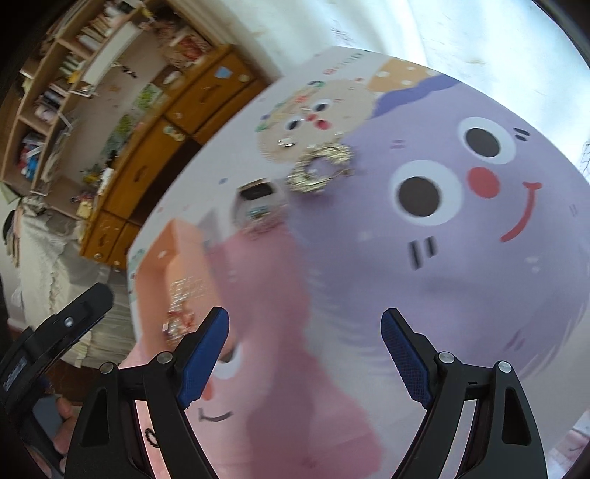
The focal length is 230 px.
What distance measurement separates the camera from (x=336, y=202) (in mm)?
212

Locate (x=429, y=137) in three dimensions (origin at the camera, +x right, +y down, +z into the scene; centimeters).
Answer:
(12.7, -11.7, 18.3)

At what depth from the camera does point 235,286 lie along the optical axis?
240mm

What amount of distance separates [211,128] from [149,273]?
27.02 inches

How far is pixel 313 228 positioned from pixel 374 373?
141mm

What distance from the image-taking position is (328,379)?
16.9 centimetres

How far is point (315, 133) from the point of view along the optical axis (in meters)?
0.252

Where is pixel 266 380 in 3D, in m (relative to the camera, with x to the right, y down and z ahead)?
(-0.037, 0.122, 0.193)

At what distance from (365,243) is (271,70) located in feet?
2.122

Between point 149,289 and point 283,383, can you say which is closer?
point 283,383

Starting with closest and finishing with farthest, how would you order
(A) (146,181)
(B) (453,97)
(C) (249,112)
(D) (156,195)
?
1. (B) (453,97)
2. (C) (249,112)
3. (A) (146,181)
4. (D) (156,195)

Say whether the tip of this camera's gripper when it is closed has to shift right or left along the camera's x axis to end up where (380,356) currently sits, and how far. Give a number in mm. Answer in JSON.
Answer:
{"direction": "right", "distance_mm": 57}

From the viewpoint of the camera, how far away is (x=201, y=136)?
2.417ft

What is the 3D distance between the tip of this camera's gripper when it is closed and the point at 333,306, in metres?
0.061

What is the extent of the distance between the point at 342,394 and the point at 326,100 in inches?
13.64

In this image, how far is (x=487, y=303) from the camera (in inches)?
5.06

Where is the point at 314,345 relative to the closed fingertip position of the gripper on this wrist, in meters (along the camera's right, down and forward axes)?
(0.007, 0.042, 0.054)

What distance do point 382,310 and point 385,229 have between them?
0.068 metres

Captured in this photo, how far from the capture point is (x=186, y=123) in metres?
0.659

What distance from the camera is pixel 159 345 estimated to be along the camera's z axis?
0.245 m

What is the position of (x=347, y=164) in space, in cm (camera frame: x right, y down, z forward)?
(4.4, -9.2, 21.8)

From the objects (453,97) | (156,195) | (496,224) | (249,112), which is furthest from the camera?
(156,195)

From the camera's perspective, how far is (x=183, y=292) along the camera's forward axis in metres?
0.278

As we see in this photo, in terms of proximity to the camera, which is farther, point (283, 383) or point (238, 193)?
point (238, 193)

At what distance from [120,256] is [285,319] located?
120.8 centimetres

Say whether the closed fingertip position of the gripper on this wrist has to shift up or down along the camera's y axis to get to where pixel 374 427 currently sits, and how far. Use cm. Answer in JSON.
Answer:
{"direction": "down", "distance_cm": 10.5}

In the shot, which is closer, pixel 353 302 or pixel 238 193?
pixel 353 302
